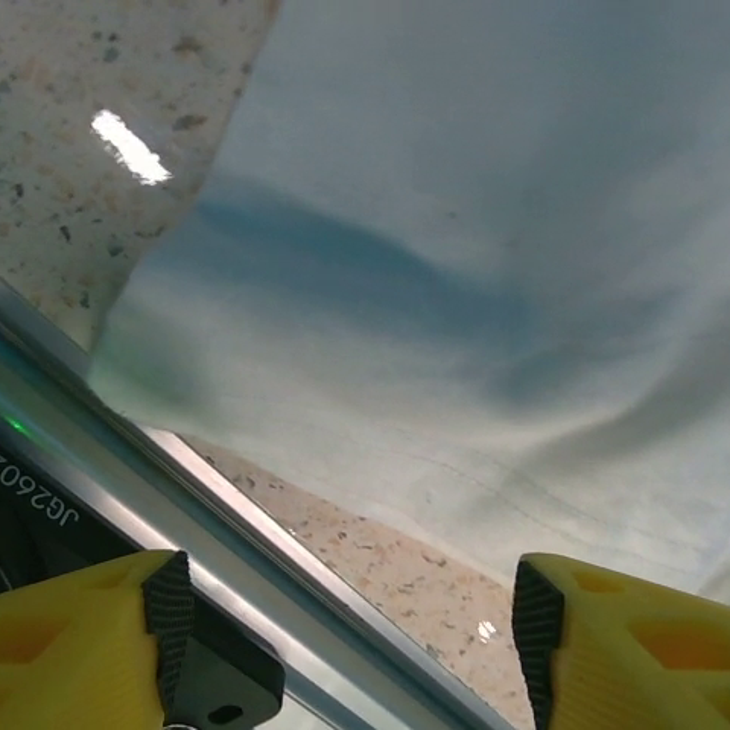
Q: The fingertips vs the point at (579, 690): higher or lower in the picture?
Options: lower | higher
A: higher
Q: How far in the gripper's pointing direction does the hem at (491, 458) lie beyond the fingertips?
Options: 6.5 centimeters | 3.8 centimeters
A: 3.8 centimeters
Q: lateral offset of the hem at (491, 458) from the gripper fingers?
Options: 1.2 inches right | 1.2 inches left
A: 1.2 inches right
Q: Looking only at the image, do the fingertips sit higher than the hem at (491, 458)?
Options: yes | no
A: no
